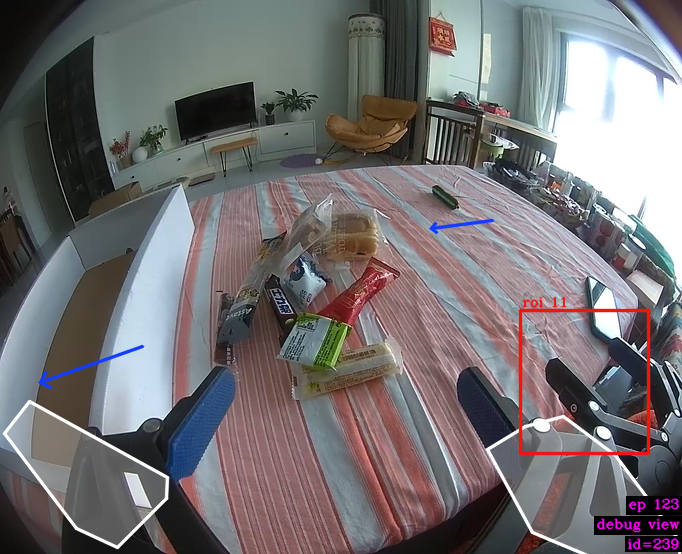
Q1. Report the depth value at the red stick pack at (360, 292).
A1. 0.277 meters.

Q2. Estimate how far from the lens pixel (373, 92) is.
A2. 2.106 meters.

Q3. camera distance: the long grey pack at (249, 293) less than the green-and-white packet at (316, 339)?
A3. No.

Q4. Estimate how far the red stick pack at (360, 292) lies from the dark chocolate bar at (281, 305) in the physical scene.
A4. 0.086 meters.

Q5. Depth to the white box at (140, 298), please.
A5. 0.196 meters.

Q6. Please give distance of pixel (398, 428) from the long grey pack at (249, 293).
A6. 0.202 meters.

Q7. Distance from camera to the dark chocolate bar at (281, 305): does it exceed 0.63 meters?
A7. No.

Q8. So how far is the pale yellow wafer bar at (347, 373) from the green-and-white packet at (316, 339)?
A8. 0.041 meters.

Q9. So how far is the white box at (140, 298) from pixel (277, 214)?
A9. 0.321 meters.

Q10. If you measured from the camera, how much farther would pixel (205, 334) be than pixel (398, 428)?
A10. 0.070 meters.

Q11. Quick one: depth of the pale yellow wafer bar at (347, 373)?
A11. 0.222 meters.

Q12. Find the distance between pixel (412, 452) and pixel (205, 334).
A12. 0.246 meters.

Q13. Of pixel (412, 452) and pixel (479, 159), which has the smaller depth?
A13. Pixel (412, 452).

